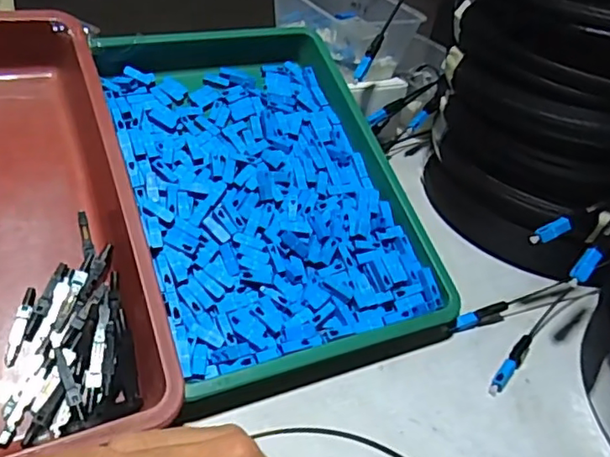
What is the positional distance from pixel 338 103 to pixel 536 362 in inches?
10.84

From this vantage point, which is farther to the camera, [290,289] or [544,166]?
[544,166]

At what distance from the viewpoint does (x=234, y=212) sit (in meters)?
0.465

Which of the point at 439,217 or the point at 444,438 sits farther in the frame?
the point at 439,217

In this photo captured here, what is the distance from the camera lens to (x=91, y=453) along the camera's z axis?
0.645 ft

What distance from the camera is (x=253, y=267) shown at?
0.444 meters

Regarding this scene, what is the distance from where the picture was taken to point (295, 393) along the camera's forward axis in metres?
0.413

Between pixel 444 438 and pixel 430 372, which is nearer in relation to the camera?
pixel 444 438

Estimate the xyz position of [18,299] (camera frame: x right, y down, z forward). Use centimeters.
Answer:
(-19.5, 4.9, 38.7)

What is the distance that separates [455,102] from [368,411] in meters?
0.292

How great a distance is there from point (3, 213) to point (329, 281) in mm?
251

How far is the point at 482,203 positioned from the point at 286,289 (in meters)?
0.222

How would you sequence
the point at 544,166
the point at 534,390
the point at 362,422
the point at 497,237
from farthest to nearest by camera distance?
the point at 497,237, the point at 544,166, the point at 534,390, the point at 362,422

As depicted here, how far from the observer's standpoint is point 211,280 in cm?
42.9

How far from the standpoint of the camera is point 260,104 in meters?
0.538

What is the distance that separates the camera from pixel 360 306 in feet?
1.467

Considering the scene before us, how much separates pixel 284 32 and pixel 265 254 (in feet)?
0.799

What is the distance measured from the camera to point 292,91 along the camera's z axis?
1.828 feet

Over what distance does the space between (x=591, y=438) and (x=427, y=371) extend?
114mm

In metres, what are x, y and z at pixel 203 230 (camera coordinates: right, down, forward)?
(-0.079, 0.002, 0.448)

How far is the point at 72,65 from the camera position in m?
0.457

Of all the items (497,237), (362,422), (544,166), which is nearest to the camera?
(362,422)

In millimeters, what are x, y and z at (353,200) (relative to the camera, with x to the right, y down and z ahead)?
(41, -24, 498)
